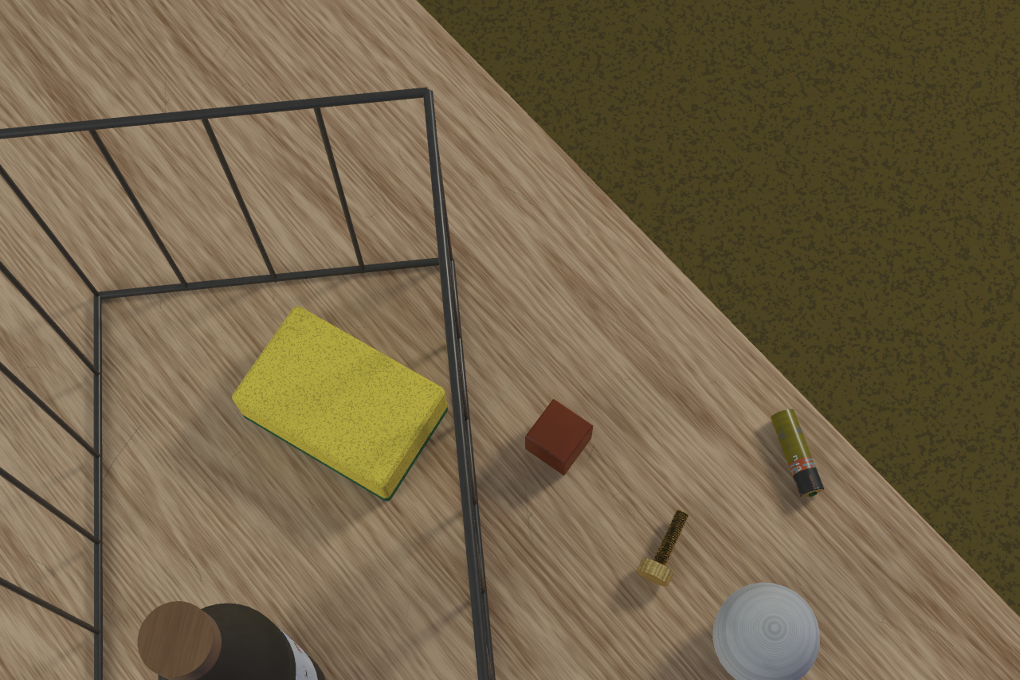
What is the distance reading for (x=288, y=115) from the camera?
0.903m

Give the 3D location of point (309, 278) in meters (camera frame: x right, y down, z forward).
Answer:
(-0.123, -0.038, 0.861)

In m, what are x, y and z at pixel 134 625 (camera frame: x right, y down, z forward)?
(-0.211, 0.161, 0.792)

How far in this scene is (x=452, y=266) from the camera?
0.859 metres

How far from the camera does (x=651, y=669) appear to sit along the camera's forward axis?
78.0cm

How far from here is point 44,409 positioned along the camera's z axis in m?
0.731

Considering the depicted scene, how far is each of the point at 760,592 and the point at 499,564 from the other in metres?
0.150

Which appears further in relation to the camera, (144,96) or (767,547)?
(144,96)

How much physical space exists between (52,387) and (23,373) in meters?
0.020

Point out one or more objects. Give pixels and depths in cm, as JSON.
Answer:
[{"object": "ball", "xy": [766, 634], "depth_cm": 73.0}, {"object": "sponge", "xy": [341, 402], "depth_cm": 79.8}]

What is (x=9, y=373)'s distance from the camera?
2.229ft

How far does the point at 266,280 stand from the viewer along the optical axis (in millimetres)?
859

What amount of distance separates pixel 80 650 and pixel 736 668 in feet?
1.189

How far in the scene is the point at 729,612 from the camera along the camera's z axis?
746mm

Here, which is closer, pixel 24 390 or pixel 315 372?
pixel 24 390

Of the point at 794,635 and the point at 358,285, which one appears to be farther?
the point at 358,285

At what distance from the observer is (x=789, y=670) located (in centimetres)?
73.3

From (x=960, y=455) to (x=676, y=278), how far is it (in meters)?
1.047
